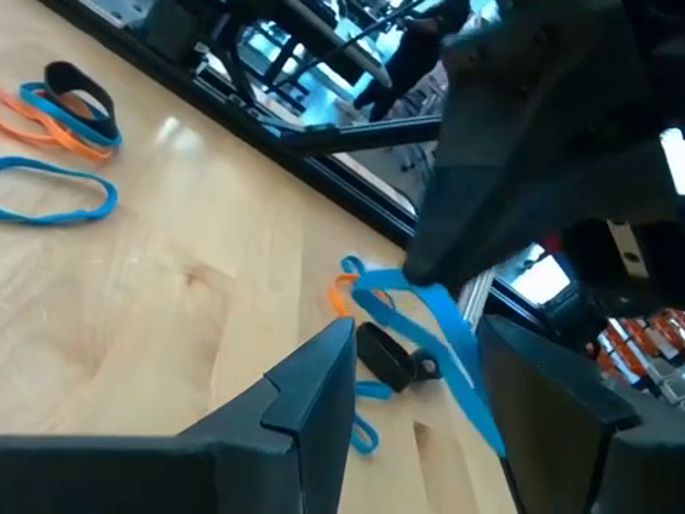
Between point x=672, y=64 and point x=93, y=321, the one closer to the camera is point x=672, y=64.
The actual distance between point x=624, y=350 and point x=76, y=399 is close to 380 cm.
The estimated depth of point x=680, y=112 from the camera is 13 cm.
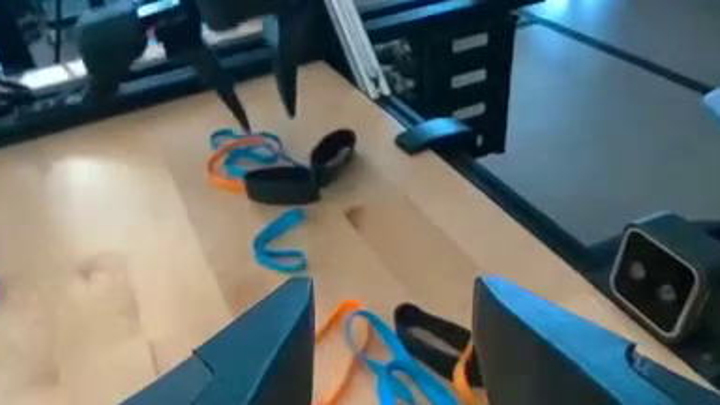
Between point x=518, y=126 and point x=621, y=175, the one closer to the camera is point x=621, y=175.
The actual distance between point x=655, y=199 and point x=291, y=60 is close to 154 cm.
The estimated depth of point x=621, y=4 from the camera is 292 cm.
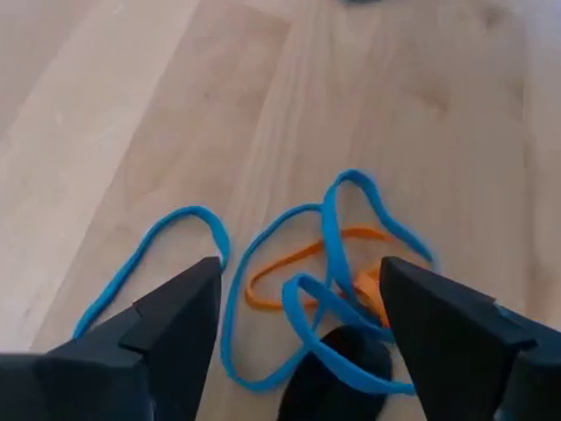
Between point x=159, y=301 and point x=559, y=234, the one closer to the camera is point x=159, y=301.
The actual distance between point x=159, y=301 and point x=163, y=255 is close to 7 cm.
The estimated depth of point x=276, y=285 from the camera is 15 cm.
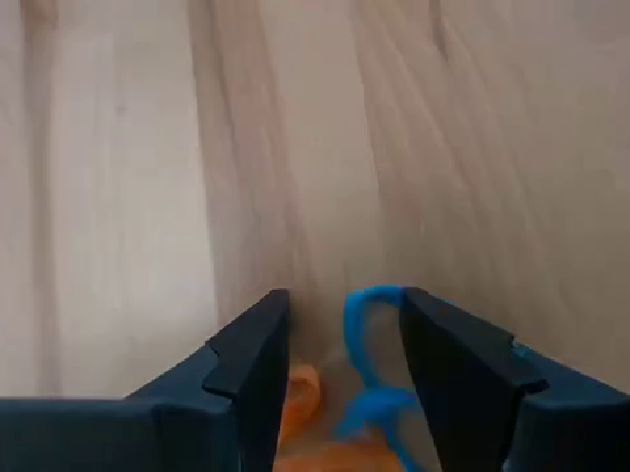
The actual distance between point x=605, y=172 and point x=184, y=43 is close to 12 cm.
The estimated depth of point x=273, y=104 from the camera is 12 cm.
